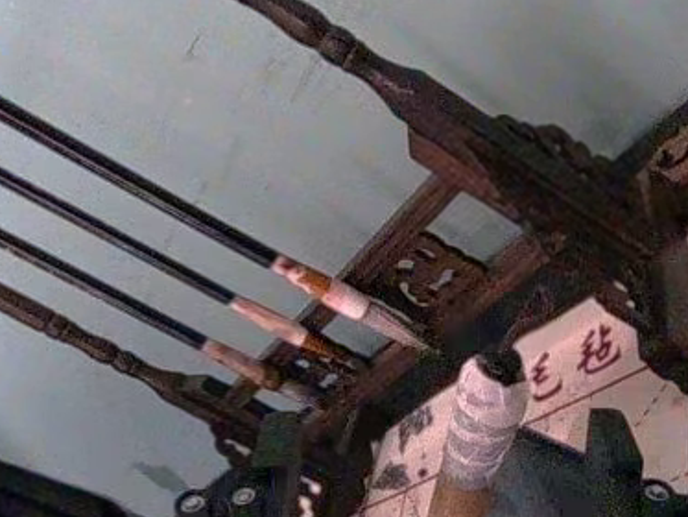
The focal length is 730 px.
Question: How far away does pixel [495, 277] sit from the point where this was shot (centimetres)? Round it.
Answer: From where the picture was taken, pixel [495, 277] is about 30 centimetres away.

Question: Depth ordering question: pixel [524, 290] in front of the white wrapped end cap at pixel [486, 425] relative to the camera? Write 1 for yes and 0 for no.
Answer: 0

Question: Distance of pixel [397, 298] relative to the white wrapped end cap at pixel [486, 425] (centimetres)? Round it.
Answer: The estimated distance from pixel [397, 298] to the white wrapped end cap at pixel [486, 425] is 18 centimetres.

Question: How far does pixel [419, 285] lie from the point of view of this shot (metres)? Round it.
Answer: Relative to the camera, pixel [419, 285] sits at a depth of 0.32 metres.

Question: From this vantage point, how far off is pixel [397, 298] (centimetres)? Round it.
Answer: Measured from the camera, pixel [397, 298] is 33 centimetres away.

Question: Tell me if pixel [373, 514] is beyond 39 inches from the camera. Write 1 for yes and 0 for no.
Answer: 0

